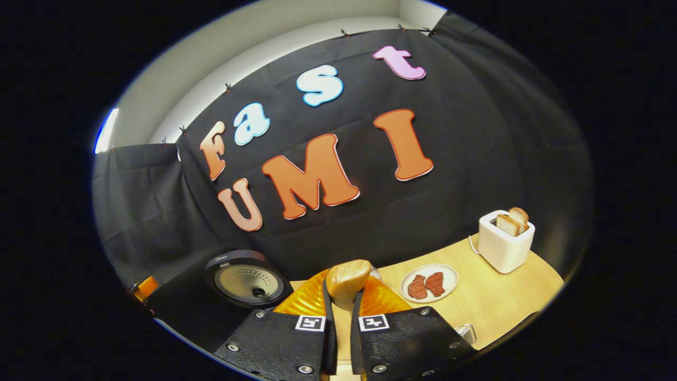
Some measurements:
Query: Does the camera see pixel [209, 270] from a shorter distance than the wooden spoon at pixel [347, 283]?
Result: No.
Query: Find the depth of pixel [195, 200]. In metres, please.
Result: Roughly 0.822 meters.
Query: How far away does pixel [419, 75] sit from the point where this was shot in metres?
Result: Roughly 0.514 meters.
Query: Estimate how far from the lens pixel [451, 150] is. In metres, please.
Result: Roughly 0.571 meters.
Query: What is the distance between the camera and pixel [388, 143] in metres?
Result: Roughly 0.618 meters.
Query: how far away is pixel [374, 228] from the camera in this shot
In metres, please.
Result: Roughly 0.704 meters.
